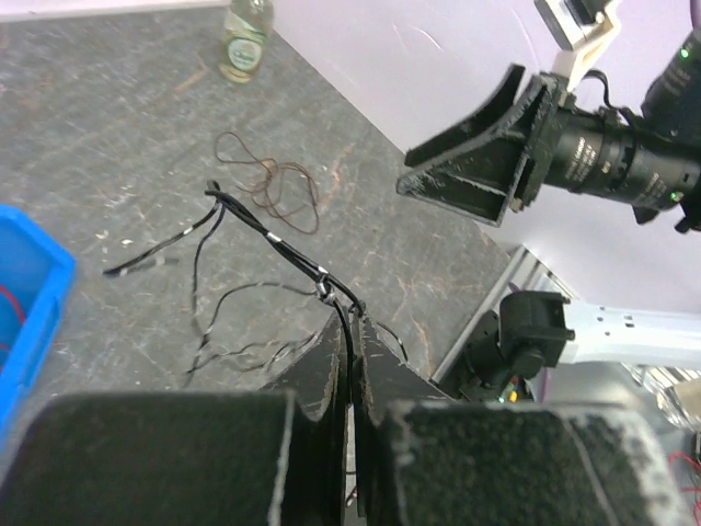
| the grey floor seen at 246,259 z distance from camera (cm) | 51.5 |
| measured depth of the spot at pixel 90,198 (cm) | 46.5 |
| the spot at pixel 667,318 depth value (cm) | 46.2 |
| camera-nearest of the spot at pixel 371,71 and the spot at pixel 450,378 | spot at pixel 450,378 |
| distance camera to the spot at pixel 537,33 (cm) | 62.6 |
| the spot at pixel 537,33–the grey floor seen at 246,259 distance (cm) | 53.0 |
